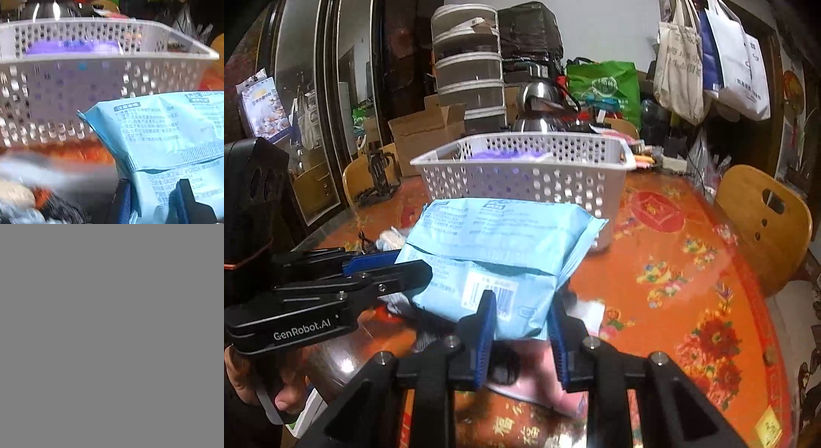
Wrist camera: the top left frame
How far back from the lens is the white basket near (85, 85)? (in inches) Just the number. 9.0
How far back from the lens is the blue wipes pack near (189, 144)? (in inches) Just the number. 4.9
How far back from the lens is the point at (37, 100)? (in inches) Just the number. 8.9
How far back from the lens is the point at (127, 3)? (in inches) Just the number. 45.5
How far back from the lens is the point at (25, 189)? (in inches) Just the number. 6.3
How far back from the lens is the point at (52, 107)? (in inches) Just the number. 9.3
